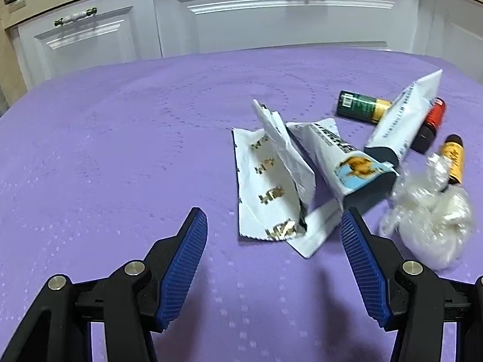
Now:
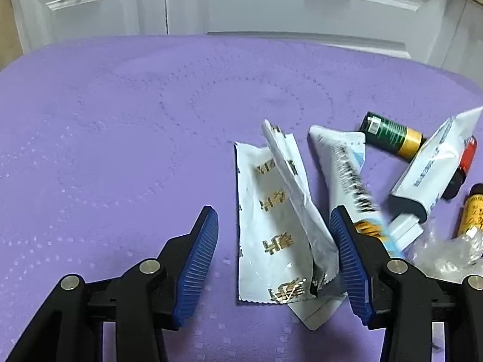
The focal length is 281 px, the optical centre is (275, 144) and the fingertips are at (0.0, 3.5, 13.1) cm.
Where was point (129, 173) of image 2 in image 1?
[144, 160]
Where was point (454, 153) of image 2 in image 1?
[418, 109]
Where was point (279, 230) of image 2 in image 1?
[272, 186]
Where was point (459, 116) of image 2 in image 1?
[420, 80]
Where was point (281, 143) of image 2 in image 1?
[269, 117]
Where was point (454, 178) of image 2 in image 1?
[422, 130]
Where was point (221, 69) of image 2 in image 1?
[213, 78]
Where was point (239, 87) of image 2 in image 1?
[231, 89]
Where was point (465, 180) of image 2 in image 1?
[437, 135]
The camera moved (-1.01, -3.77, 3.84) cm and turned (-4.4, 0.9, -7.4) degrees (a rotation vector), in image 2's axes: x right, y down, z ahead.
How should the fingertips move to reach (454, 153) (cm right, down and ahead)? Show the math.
Same point in image 1: (418, 109)
Lens distortion: too large to triangulate
Estimated depth: about 17.8 cm
Right of the camera: about 13.2 cm
Down from the camera: about 0.7 cm
Offset = (right, down, depth) - fingertips = (13.2, 0.7, 17.8) - (0.0, 3.5, 13.1) = (13.2, -2.8, 4.7) cm
Between the fingers? no
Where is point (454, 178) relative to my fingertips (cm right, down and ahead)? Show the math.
Same point in image 1: (422, 130)
Lens distortion: too large to triangulate
Estimated depth: about 18.5 cm
Right of the camera: about 13.8 cm
Down from the camera: about 2.6 cm
Offset = (right, down, depth) - fingertips = (13.8, 2.6, 18.5) - (0.0, 3.5, 13.1) = (13.8, -0.9, 5.4) cm
Between the fingers? no
